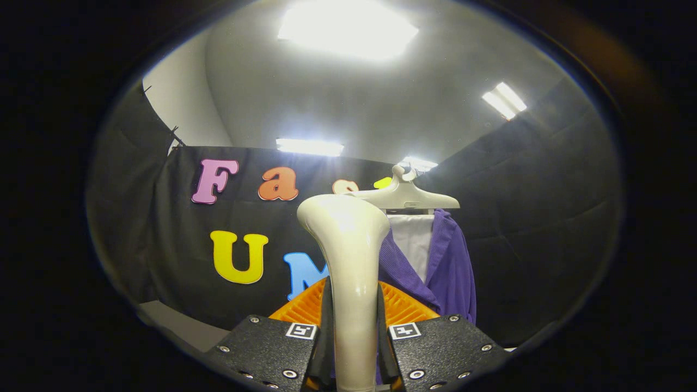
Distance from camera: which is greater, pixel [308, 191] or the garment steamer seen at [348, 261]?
Pixel [308, 191].
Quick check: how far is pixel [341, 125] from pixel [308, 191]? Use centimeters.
Approximately 178.9 cm.
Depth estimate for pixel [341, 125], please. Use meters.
Approximately 2.331 m.
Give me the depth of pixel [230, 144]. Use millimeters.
Approximately 2201 mm.
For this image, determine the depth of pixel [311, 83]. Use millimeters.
Approximately 1477 mm.
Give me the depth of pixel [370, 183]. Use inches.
Approximately 47.4 in.
